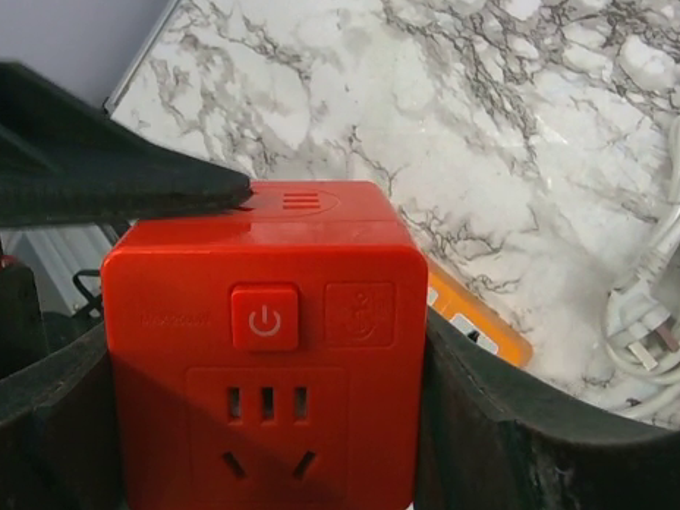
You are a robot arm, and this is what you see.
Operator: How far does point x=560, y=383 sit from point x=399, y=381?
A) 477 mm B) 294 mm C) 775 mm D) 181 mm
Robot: B)
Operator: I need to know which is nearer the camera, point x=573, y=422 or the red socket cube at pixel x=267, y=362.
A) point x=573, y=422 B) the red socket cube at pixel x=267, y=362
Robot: A)
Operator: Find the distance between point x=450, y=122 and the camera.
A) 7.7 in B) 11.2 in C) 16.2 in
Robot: C)
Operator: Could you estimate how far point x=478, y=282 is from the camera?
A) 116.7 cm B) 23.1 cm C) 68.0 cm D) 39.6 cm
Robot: D)
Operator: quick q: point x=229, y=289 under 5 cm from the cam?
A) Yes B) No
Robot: B)
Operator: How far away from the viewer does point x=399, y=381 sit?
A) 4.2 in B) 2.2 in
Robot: A)
